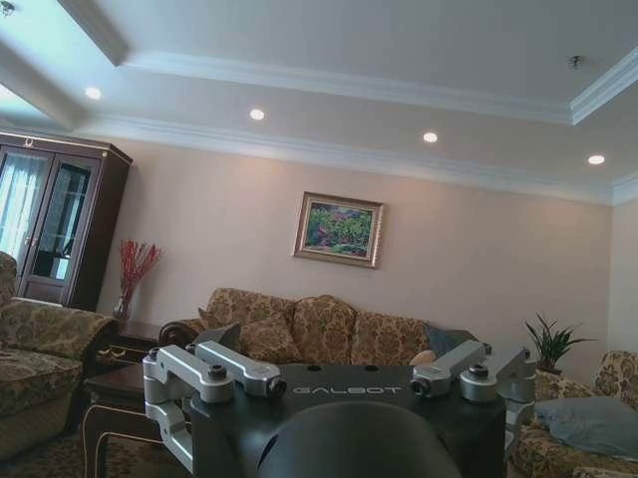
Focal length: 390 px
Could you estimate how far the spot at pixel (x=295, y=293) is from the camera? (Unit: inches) About 144.3 inches from the camera.
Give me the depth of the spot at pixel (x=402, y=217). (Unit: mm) Looks like 3750 millimetres.
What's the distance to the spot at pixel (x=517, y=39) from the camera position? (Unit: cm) Its depth is about 225.6 centimetres.
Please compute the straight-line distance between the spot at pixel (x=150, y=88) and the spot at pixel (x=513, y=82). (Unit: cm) ~285.6 centimetres
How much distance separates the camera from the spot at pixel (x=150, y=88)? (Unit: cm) Its depth is about 331.0 centimetres.
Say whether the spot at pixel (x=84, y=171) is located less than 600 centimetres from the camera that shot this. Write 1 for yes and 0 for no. 1
